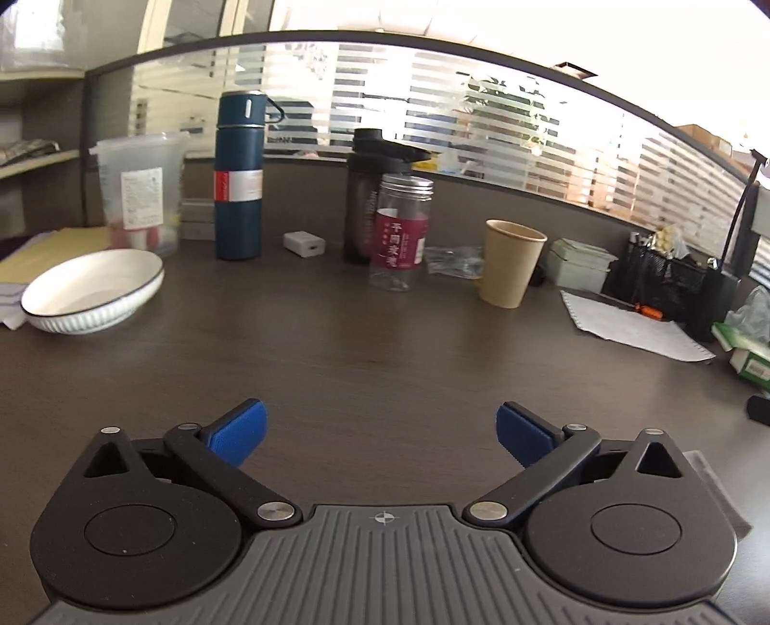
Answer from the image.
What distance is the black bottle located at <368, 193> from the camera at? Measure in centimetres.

Around 43.8 cm.

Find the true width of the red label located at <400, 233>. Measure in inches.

Around 2.3 in.

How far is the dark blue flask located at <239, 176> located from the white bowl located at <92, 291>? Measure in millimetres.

Around 234 mm.

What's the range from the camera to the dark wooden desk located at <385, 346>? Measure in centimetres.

Around 31.8 cm.

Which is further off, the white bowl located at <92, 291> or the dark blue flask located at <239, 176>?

The dark blue flask.

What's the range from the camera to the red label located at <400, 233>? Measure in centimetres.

Around 39.1 cm.

